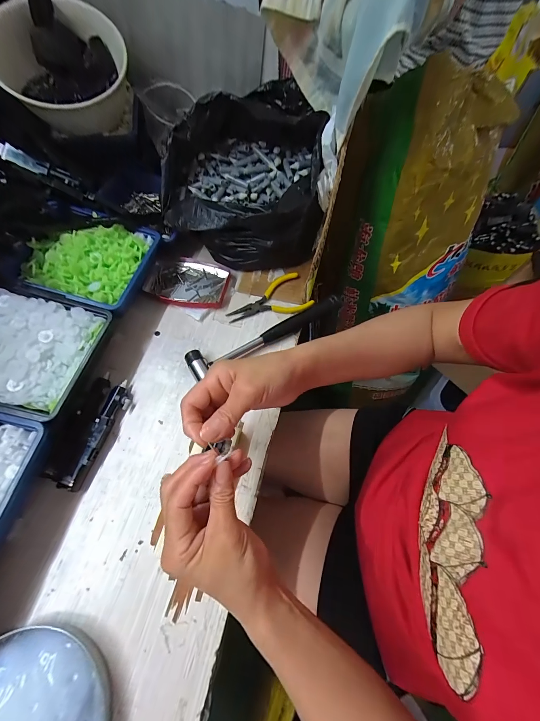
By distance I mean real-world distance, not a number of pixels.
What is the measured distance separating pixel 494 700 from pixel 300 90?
64.2 centimetres

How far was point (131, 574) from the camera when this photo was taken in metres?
0.283

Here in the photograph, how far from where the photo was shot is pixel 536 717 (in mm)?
141

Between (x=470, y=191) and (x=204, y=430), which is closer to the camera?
(x=204, y=430)

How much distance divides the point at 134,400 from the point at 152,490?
0.369 feet

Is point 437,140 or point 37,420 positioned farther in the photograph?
point 437,140

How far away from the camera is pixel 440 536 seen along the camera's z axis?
22.6 cm

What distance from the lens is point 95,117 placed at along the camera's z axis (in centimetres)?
39.7

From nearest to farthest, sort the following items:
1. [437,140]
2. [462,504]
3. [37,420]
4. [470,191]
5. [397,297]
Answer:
[462,504] → [37,420] → [437,140] → [470,191] → [397,297]

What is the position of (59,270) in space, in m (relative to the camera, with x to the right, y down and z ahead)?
(-0.272, -0.116, 0.368)

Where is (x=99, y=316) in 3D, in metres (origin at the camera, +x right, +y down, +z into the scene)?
(-0.210, -0.054, 0.351)

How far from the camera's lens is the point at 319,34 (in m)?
0.344

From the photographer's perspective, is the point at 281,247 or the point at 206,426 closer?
the point at 206,426

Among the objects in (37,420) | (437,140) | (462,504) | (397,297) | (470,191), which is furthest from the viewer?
(397,297)

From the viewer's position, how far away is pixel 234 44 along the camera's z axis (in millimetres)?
396

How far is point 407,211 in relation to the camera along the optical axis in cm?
45.0

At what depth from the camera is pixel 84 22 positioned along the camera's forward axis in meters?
0.388

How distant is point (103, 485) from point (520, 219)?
1.231 m

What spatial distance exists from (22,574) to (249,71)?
2.326 feet

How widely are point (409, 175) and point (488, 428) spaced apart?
0.367 m

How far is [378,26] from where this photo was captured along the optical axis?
0.376 m

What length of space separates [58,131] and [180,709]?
69.0cm

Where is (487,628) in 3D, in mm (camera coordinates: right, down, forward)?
(133, 164, 174)
